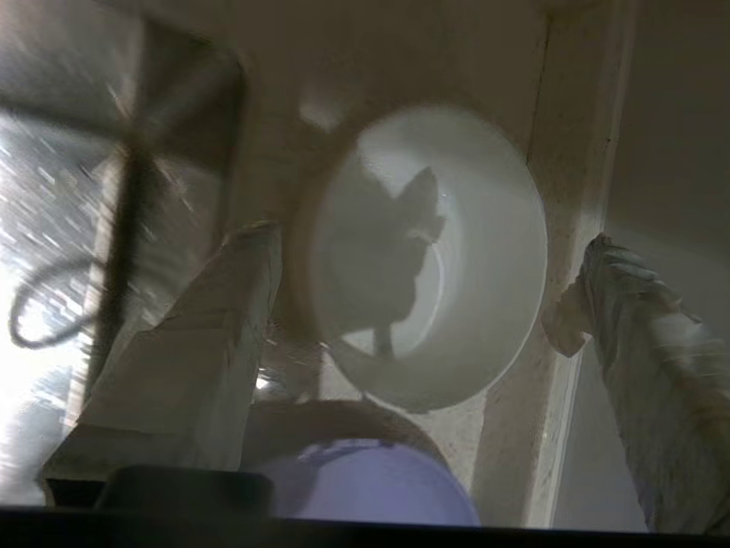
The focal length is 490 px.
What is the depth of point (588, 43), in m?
0.28
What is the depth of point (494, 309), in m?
0.25
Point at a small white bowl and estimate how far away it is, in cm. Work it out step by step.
Position in the image: (444, 259)
Edge pixels: (308, 254), (546, 262)
Size in pixels = √((546 - 308)² + (262 - 254)²) = 238 px
Physical size ≈ 11.6 cm
Distance = focal length · physical size / size in pixels = 490 · 11.6 / 238 = 23.9 cm
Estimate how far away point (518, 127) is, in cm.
30.0
